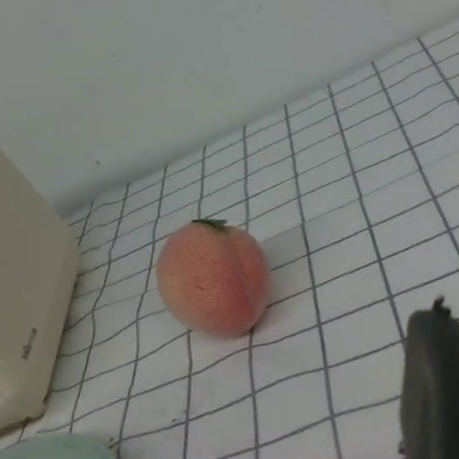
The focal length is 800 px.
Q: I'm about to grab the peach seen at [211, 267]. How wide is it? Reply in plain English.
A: The real width of the peach seen at [211, 267] is roughly 2.9 inches.
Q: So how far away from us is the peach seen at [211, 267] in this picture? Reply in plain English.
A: The distance between the lens and the peach seen at [211, 267] is 19.4 inches.
